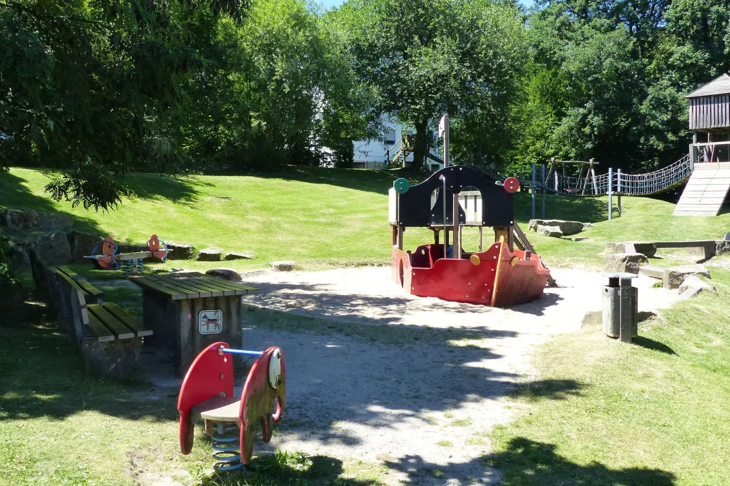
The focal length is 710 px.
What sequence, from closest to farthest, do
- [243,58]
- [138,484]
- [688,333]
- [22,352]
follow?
[138,484] → [22,352] → [688,333] → [243,58]

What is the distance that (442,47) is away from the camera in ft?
119

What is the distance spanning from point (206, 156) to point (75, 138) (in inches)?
1067

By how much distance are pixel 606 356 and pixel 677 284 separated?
6399mm

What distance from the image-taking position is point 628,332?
29.3 ft

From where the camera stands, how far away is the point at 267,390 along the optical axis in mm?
5077

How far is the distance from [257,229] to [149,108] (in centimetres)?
1333

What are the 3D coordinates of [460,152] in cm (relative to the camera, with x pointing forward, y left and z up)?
(4641, -625, 592)

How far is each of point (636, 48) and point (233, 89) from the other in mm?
23350

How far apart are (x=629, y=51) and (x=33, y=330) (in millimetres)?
38350

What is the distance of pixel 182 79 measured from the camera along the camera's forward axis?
11.0 m

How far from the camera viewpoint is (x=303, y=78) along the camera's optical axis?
3387 centimetres

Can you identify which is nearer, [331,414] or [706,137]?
[331,414]

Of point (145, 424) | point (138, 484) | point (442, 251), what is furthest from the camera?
point (442, 251)

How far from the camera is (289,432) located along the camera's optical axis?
577 cm

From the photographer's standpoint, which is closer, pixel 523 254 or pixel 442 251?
pixel 523 254

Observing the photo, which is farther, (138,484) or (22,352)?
(22,352)

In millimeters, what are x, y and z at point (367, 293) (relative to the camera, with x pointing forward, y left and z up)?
(13163, -31, -936)

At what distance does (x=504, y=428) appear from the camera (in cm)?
610

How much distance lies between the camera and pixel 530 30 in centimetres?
4388

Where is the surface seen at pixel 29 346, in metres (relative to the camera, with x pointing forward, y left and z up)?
(8.08, 3.93, -1.21)

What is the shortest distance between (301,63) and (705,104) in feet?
58.6

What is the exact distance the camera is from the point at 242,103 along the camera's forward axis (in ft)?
112
